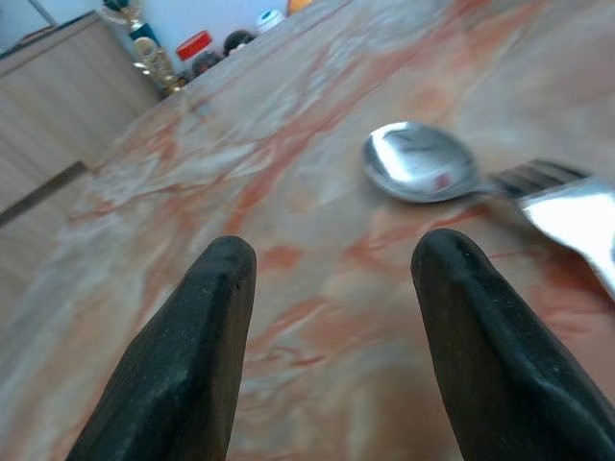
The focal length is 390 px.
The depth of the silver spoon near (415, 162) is 17.1 centimetres.
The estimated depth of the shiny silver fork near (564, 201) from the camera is 12.4 centimetres.
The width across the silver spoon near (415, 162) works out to 4.9 centimetres.
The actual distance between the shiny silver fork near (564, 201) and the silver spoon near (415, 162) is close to 6.2 centimetres.
